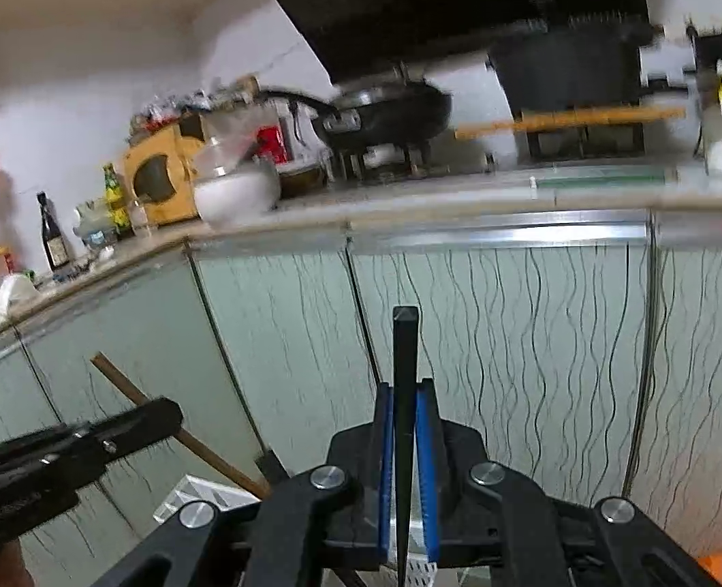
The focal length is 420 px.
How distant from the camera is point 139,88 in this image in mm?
1251

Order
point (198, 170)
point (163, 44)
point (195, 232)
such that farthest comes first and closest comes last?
point (163, 44) → point (195, 232) → point (198, 170)

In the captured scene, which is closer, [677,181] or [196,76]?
[677,181]

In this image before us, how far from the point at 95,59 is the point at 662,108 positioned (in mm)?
1625

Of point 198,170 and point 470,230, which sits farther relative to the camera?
point 198,170

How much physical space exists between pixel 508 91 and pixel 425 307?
0.44 meters

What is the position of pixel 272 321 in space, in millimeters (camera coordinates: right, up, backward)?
(-180, -56, -835)

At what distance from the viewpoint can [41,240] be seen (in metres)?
1.02

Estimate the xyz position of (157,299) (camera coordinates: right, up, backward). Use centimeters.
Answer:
(-45.0, -1.3, -84.9)

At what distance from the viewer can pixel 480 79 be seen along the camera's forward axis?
955 millimetres

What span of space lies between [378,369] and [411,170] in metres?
0.43

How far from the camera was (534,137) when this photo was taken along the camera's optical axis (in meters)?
0.72

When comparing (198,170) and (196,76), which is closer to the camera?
(198,170)

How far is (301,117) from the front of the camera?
1.30m

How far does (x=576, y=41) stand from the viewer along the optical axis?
0.53 m

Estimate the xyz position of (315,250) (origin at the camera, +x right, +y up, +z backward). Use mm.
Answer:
(-77, 72, -696)

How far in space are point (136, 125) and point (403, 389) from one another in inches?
55.12

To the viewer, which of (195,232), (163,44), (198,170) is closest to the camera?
(198,170)

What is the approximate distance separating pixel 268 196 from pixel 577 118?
0.59 metres

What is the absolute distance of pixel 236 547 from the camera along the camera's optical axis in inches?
2.63

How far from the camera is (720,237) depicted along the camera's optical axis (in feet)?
1.12

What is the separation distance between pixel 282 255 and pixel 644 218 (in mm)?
580

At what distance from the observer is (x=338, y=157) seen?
1110mm
